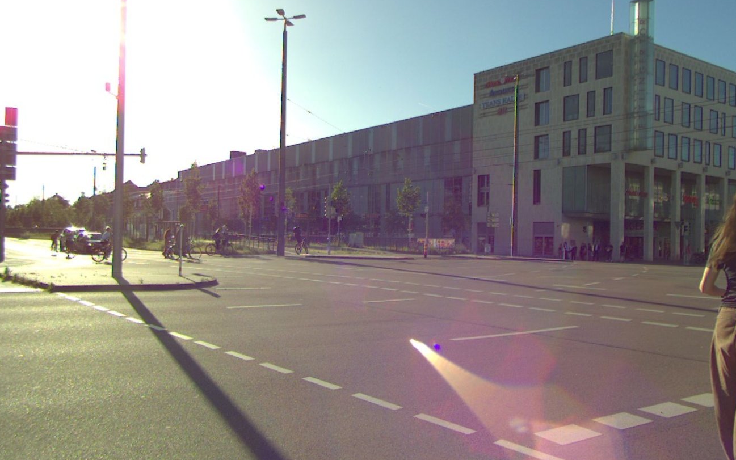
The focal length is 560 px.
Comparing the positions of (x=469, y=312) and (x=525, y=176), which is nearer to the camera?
(x=469, y=312)

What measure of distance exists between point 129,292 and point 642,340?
870cm

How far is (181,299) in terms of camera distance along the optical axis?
995 centimetres

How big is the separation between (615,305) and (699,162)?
63.0m

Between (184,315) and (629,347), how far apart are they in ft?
20.5

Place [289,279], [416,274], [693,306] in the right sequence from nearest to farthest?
[693,306], [289,279], [416,274]

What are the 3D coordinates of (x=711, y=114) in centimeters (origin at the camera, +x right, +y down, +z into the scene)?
(3854, -1255, 6774)

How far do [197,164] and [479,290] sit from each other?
3710 cm

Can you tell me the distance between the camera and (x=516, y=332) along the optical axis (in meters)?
8.40

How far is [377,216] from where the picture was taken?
74.3 metres

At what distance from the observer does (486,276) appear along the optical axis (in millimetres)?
17709

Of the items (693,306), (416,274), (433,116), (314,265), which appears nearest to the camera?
(693,306)

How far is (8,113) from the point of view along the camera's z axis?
86.0 feet

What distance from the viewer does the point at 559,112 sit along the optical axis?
6086 centimetres

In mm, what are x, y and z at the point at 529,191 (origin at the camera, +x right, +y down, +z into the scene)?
(17425, -4008, 63320)

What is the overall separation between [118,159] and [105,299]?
5.35 metres

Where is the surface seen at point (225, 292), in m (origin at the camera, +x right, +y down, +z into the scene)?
(-2.98, 1.25, 11.46)

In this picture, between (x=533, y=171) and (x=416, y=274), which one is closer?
(x=416, y=274)

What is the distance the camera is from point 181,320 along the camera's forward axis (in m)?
8.00

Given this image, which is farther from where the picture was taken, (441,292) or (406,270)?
(406,270)

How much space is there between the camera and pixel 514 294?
43.0ft

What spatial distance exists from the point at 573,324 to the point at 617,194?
5155 centimetres

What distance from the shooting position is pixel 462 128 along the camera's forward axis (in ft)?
233
